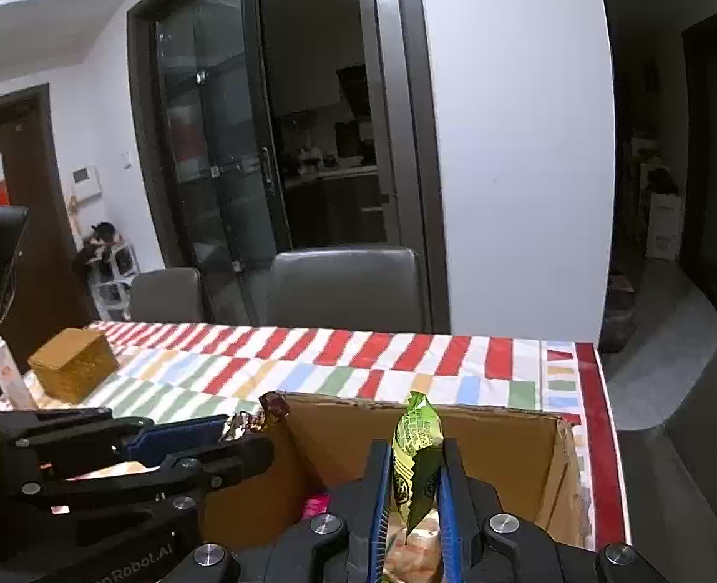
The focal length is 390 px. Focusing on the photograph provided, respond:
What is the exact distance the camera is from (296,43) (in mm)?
3237

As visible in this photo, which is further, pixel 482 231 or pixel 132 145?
pixel 132 145

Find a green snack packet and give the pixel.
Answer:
(417,454)

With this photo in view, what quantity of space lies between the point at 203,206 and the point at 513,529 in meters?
2.078

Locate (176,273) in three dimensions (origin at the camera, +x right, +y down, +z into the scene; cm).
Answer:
(-49.5, -6.1, 96.8)

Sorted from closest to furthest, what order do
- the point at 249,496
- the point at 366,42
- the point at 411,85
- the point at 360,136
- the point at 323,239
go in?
the point at 249,496 < the point at 411,85 < the point at 366,42 < the point at 360,136 < the point at 323,239

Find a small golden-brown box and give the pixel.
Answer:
(73, 363)

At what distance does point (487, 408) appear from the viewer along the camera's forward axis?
246 millimetres

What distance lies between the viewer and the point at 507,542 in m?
0.063

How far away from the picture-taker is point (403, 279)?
770 millimetres

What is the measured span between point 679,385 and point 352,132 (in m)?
3.393

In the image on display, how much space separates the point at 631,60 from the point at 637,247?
1927 millimetres

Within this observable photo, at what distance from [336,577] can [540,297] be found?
1.399m

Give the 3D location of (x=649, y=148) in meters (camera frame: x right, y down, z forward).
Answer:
(2.603, -1.471, 2.653)

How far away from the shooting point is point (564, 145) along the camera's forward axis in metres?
1.052

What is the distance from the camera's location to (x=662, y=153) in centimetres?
255.4

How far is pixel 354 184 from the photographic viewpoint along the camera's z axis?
354.7cm

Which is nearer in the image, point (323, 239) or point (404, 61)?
point (404, 61)

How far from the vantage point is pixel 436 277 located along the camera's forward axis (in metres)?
1.430
